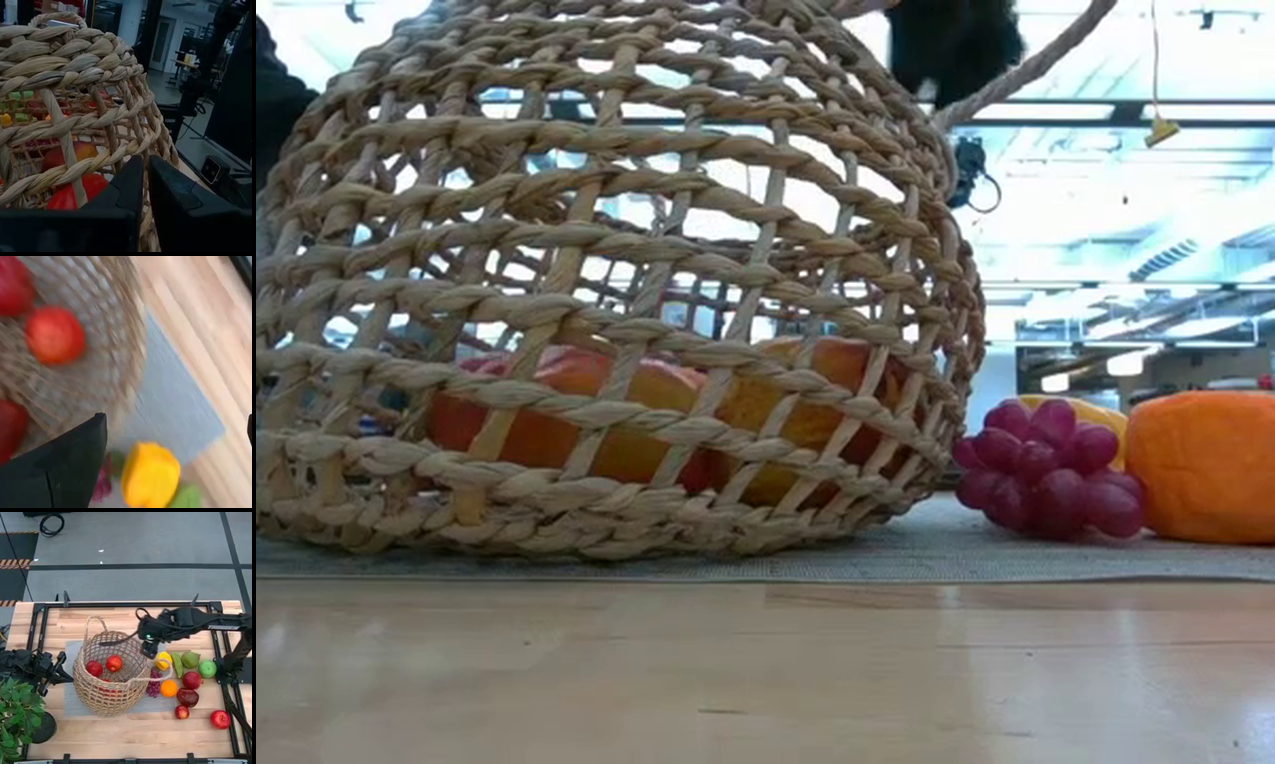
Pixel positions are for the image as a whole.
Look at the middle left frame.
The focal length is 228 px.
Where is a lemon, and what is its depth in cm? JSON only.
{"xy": [150, 473], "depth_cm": 27.9}
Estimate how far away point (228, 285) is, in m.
0.405
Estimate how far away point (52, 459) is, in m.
0.063
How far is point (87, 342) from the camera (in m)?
0.335
